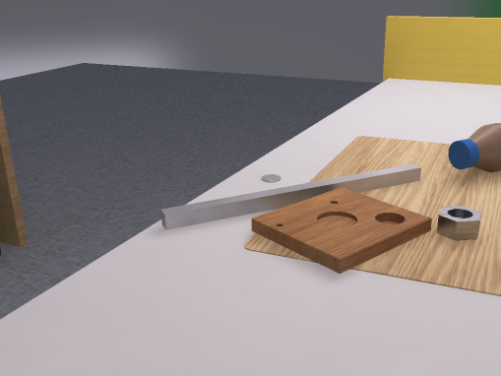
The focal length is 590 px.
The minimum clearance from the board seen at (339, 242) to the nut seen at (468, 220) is 0.005 m.
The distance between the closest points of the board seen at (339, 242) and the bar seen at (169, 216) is 0.005 m.
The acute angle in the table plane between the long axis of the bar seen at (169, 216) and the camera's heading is 67°.
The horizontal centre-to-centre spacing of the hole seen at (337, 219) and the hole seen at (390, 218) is 0.044 m.
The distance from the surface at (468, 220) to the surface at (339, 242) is 0.110 m.
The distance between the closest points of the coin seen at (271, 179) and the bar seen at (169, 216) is 0.055 m.
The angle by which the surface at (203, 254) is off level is 0°.
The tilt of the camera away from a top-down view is 70°.
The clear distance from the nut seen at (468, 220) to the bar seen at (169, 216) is 0.098 m.
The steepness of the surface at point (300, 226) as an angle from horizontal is 0°.
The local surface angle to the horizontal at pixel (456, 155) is 90°.
